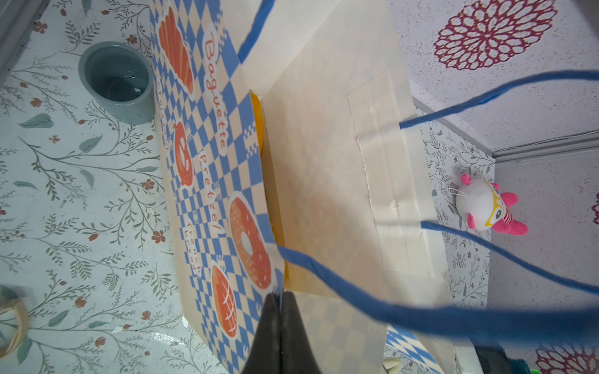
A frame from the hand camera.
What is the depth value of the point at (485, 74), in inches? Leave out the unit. 19.3
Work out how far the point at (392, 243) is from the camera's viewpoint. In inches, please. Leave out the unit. 6.6
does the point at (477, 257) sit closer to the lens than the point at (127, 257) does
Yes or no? No.
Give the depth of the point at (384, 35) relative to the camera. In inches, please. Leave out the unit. 5.7
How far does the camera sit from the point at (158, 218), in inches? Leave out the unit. 12.9
